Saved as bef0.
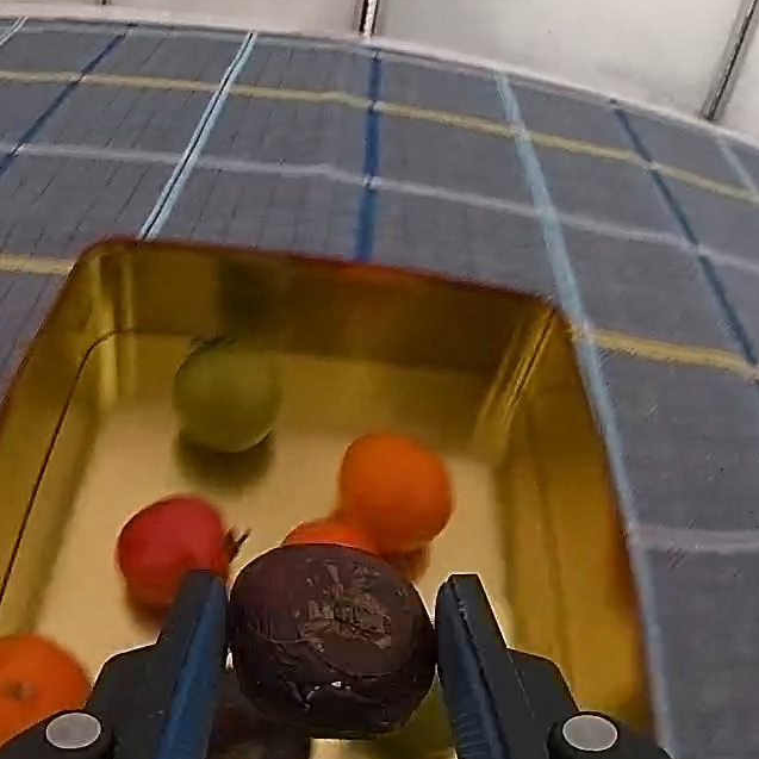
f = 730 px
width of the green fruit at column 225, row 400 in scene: 1.4 inches.
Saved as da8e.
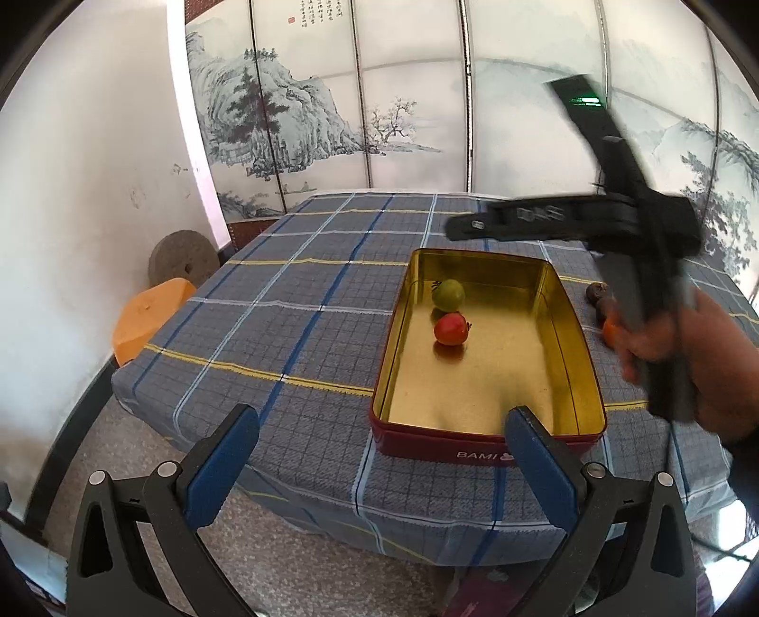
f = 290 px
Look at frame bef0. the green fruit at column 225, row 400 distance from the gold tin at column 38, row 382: 2.4 inches.
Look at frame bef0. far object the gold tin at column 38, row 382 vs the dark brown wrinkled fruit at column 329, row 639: The gold tin.
